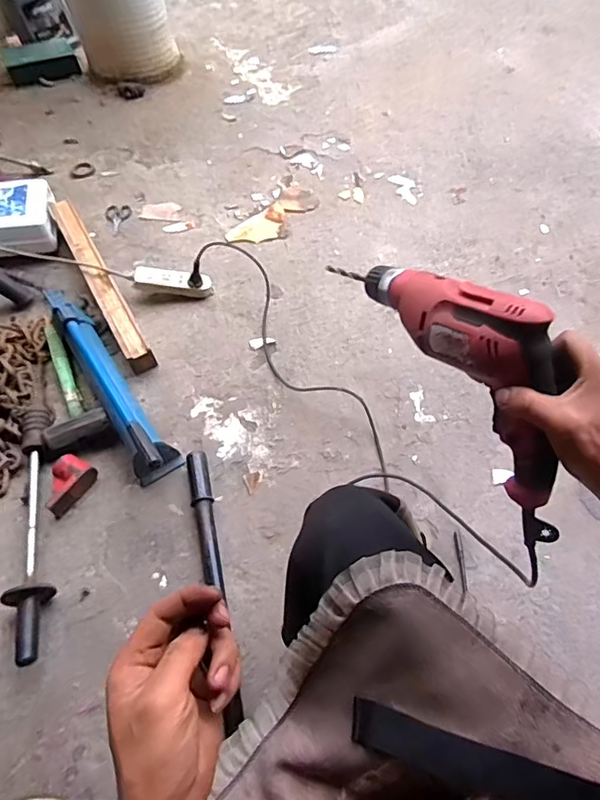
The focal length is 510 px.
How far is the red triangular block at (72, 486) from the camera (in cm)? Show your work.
Opposite edges: (89, 463), (47, 508)
Physical size ≈ 11.9 cm
Size in pixels = √((89 − 47)² + (508 − 463)²) = 62 px
Depth = focal length × physical size / size in pixels = 510 × 11.9 / 62 = 97.9 cm
